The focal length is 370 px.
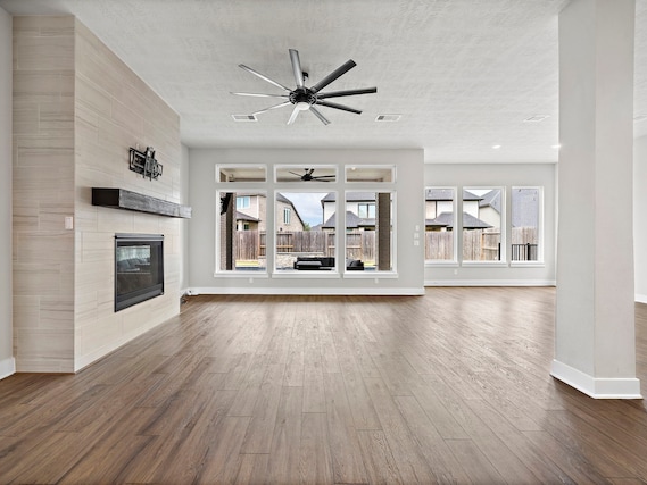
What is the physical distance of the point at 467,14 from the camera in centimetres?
323

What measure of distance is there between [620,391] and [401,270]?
519 centimetres

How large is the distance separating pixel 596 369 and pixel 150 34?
187 inches

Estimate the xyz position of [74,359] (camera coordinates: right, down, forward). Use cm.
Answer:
(-219, 103, 313)

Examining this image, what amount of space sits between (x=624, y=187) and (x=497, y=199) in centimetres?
725

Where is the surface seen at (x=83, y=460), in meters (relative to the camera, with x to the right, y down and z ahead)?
(-1.26, 1.15, 1.87)

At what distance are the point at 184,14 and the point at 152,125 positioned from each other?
6.31 feet

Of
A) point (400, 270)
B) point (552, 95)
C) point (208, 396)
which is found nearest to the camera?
point (208, 396)

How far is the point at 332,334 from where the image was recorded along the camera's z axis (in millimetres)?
4556

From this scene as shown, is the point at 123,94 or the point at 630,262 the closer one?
the point at 630,262

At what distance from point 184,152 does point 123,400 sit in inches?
234

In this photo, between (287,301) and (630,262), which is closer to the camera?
(630,262)

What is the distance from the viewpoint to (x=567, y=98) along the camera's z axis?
309cm

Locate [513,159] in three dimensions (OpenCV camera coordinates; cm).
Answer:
(456, -200, 903)

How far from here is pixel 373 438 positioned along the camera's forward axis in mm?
2149

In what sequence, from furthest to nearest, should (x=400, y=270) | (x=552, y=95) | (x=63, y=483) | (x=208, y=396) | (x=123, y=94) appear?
1. (x=400, y=270)
2. (x=552, y=95)
3. (x=123, y=94)
4. (x=208, y=396)
5. (x=63, y=483)

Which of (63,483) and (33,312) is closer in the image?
(63,483)

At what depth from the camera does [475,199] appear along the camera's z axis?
9.62 metres

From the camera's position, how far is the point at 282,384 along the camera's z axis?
2.94 m

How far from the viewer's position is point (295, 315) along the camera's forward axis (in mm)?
5708

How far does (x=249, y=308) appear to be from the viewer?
6263mm

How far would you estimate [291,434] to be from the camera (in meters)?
2.18

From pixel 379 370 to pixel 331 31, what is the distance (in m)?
3.16
